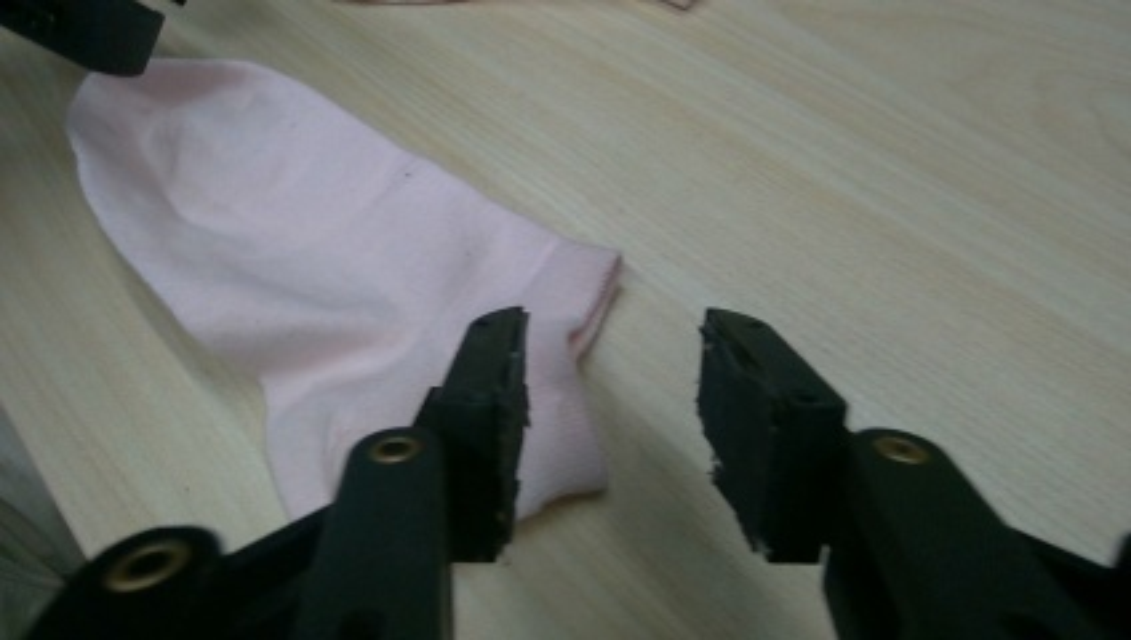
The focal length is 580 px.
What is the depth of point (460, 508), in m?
0.075
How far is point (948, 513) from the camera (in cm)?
5.8
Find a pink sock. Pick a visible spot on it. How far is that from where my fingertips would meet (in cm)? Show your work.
Where the fingertips would meet: at (610, 353), depth ≈ 11.2 cm
Pink sock: at (324, 257), depth ≈ 15.5 cm
Forward = object depth - fingertip depth = 15.5 - 11.2 = 4.3 cm
Right of the fingertips ≈ -7.3 cm
Down from the fingertips ≈ -2.3 cm
Total distance = √(forward² + right² + down²) = √(4.3² + (-7.3)² + (-2.3)²) = 8.8 cm
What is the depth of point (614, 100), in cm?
17.5
